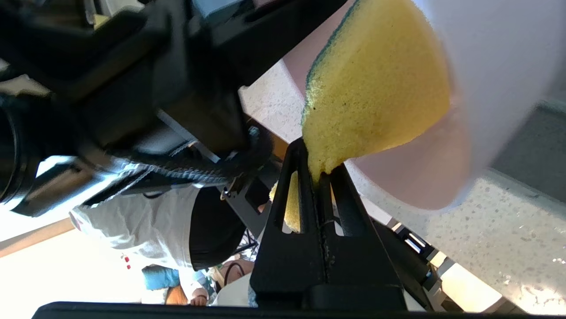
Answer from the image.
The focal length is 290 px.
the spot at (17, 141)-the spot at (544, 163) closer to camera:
spot at (17, 141)
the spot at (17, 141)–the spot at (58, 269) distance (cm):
378.2
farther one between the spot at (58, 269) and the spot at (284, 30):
spot at (58, 269)
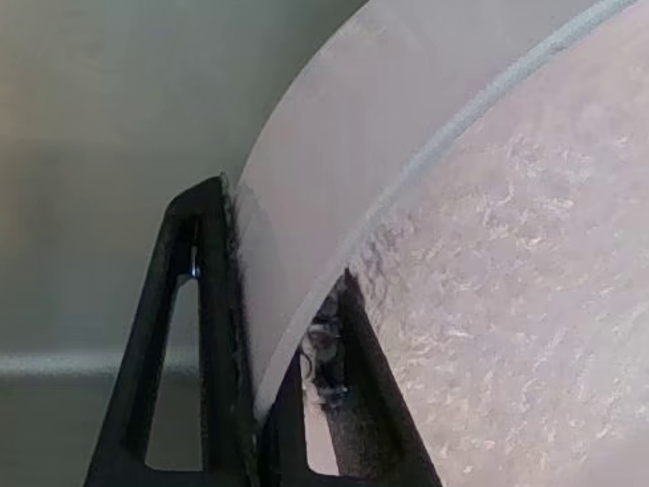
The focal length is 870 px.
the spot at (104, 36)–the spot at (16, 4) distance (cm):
4.5
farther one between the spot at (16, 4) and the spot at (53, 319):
spot at (53, 319)
